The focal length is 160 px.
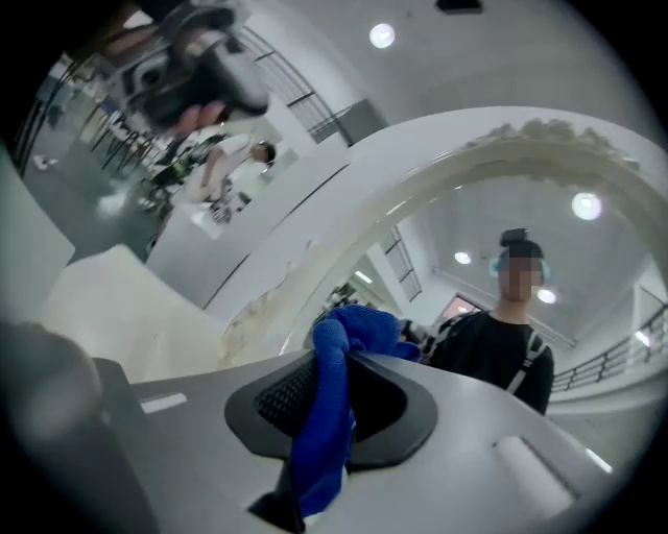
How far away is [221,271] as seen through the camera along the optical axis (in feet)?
3.40

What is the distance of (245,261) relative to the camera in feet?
3.49

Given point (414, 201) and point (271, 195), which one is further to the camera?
point (271, 195)

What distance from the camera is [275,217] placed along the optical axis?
1.06 meters

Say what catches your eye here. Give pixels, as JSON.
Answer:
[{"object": "cloth", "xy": [332, 417]}]

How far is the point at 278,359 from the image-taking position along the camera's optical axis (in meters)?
0.08

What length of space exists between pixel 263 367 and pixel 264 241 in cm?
111.8

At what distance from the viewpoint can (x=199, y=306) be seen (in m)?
1.04

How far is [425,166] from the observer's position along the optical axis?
0.24m

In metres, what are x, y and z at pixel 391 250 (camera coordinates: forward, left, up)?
(4.703, -1.812, 0.586)

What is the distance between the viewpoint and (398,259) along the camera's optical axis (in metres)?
4.94

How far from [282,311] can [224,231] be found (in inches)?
40.54

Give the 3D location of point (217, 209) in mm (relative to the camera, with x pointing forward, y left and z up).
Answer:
(1159, 1024, 537)

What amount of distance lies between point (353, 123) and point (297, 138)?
5.111ft

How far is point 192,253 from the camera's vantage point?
89.6cm

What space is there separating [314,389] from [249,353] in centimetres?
19.5

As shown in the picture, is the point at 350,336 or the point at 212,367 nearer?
the point at 350,336

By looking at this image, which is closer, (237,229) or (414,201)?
(414,201)
